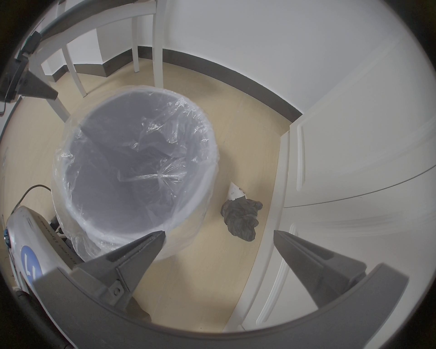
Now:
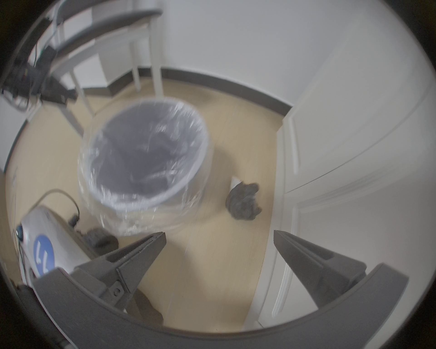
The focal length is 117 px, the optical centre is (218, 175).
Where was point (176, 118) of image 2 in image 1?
[176, 118]
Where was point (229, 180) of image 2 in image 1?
[227, 186]
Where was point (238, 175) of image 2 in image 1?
[237, 181]
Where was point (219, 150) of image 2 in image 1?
[218, 151]
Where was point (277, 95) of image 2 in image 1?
[286, 97]
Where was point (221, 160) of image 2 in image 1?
[220, 162]
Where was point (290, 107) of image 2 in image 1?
[299, 114]
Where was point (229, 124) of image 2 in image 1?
[232, 122]
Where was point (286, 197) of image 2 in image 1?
[284, 211]
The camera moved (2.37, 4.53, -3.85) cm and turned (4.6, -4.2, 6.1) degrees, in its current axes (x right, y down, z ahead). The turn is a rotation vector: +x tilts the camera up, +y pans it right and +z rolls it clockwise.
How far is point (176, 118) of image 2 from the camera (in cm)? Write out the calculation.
In image 1: (176, 118)
Lens distortion: too large to triangulate
Estimated depth ≈ 23.0 cm
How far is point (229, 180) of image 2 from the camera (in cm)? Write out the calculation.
In image 1: (227, 186)
Lens distortion: small
Corrected for the turn = (227, 186) rotated by (-4.6, 4.2, -6.1) degrees = (237, 194)
Shift in y = 194 - 180 = 14 px
Pixels from centre = 194 - 175 = 19 px
Depth = (focal length × move down - pixels from centre × move ahead) / shift = (117 × 4.53 - 19 × (-3.85)) / 14 = (530.01 - (-73.15)) / 14 = 603.16 / 14 = 43.1 cm
